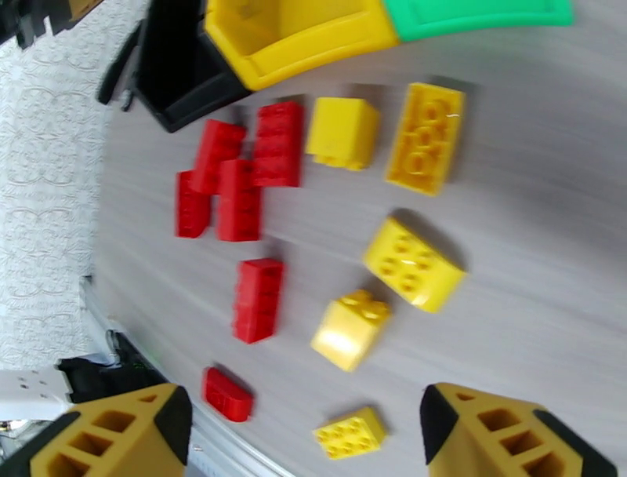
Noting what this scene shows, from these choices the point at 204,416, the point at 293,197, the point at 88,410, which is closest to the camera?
the point at 88,410

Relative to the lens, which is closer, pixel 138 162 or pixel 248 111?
pixel 248 111

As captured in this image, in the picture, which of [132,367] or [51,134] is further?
[51,134]

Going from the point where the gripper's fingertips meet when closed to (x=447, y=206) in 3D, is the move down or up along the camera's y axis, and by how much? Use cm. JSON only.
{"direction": "up", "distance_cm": 7.1}

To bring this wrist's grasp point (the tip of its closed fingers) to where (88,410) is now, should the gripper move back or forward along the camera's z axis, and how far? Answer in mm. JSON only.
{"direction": "back", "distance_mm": 27}

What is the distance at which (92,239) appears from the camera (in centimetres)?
57.8

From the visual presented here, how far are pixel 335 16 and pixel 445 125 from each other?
0.438ft

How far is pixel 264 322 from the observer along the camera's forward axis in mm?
255

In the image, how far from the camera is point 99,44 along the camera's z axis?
17.42 inches

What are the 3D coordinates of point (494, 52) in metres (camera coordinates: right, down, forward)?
(0.118, -0.123, 0.159)

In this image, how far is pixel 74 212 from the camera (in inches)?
20.74

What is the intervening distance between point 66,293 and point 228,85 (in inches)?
23.75

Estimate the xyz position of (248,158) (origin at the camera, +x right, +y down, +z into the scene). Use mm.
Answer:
(-54, -73, 278)

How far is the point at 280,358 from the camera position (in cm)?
26.9

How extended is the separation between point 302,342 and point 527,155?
211mm

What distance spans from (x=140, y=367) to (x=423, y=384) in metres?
0.38

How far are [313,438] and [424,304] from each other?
167mm

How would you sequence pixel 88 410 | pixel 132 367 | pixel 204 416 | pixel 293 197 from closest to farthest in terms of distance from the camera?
1. pixel 88 410
2. pixel 293 197
3. pixel 204 416
4. pixel 132 367

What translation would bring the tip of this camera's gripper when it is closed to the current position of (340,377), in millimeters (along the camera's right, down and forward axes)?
(20, 54, 147)

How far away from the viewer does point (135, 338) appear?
428mm

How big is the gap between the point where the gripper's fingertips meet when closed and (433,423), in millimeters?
35

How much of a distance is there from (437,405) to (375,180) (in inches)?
6.37

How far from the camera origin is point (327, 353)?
20.5 cm

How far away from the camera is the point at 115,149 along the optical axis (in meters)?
0.44

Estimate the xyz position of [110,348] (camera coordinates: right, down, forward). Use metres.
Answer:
(-0.360, 0.190, 0.483)

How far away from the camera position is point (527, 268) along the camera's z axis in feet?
0.53

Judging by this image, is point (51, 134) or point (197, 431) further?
point (51, 134)
